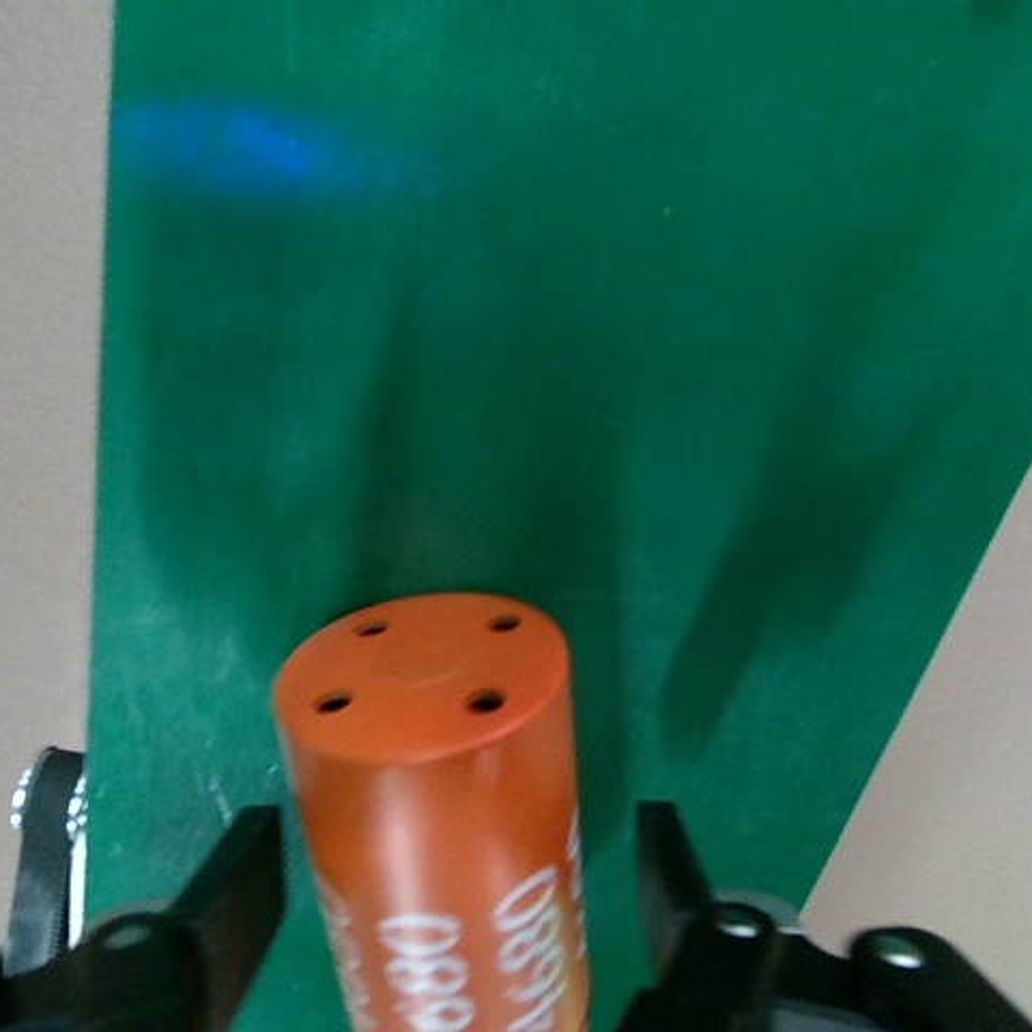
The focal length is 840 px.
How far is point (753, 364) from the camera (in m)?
0.13
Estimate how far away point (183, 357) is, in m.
0.12
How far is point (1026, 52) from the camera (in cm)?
11.2
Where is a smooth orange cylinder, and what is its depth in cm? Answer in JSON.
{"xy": [433, 798], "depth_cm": 11.4}
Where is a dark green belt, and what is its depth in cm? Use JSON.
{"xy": [680, 323], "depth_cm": 12.5}
